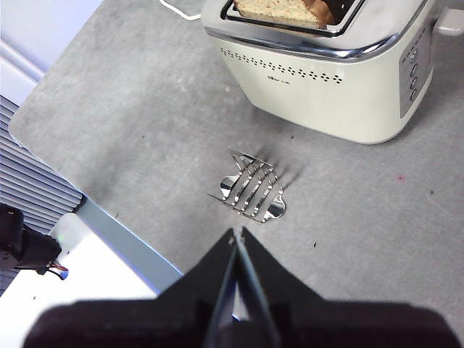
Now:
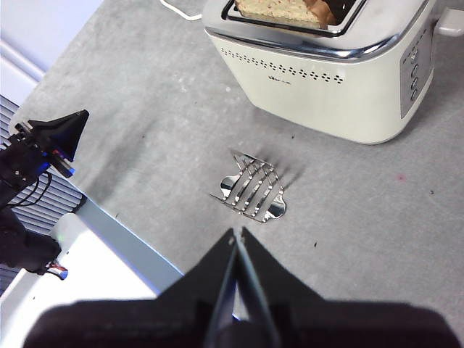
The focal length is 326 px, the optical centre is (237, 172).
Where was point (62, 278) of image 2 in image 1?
[63, 278]
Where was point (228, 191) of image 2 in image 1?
[228, 191]
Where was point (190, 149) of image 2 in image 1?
[189, 149]
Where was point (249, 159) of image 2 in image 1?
[249, 159]
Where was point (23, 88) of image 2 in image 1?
[23, 89]
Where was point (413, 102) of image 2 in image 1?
[413, 102]
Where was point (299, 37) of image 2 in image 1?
[298, 37]
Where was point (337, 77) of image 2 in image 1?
[336, 77]
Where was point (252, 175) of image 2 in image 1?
[252, 175]
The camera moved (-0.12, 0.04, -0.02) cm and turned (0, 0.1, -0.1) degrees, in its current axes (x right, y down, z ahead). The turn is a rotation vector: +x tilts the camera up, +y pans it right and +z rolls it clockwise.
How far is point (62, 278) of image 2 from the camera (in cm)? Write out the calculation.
In image 1: (63, 278)
Lens distortion: small
Without the rotation = (63, 278) rotated by (0, -0.1, 0.1) degrees = (62, 278)
Shift in x = 62 - 62 = 0 px, too small to triangulate
Estimated depth: about 56.3 cm
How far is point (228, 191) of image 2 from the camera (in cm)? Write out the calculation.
In image 1: (228, 191)
Lens distortion: small
Without the rotation = (228, 191) rotated by (0, -0.1, 0.1) degrees = (227, 191)
Shift in x = 227 - 228 = -1 px, too small to triangulate
Estimated depth: about 49.2 cm
